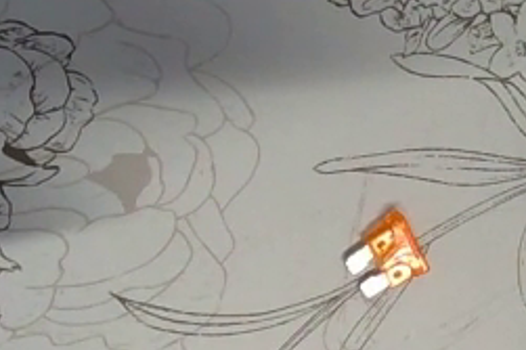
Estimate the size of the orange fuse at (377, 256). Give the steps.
Real size ≈ 2.0 cm
Edge pixels: (350, 270), (416, 237)
Size in pixels = sqrt((416 - 350)^2 + (270 - 237)^2) = 74 px
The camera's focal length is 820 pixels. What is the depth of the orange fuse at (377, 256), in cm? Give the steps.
Depth = focal length * real size / size in pixels = 820 * 2.0 / 74 = 22.2 cm
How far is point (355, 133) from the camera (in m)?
0.202
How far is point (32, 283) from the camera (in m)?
0.178
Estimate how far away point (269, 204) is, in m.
0.198
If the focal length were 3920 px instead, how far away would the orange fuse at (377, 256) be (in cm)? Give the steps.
Depth = focal length * real size / size in pixels = 3920 * 2.0 / 74 = 105.9 cm
